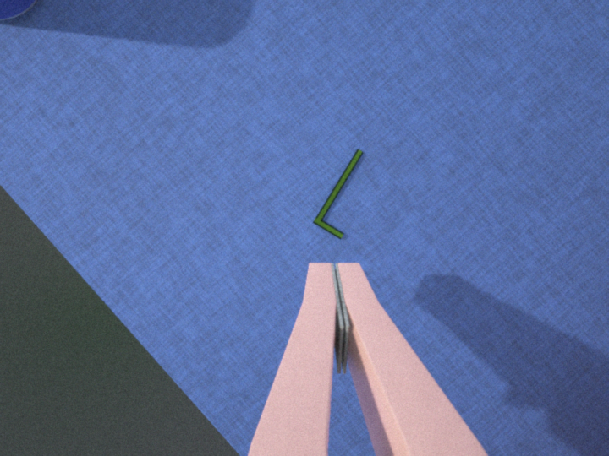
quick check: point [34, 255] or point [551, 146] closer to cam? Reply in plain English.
Between point [551, 146] and point [34, 255], the nearer to the camera turns out to be point [551, 146].
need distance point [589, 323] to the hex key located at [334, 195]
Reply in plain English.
The real-world distance between point [589, 323] and the hex key located at [334, 195] is approximately 16.4 cm.
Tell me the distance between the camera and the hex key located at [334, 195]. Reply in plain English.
The hex key located at [334, 195] appears at a camera distance of 17.2 cm.
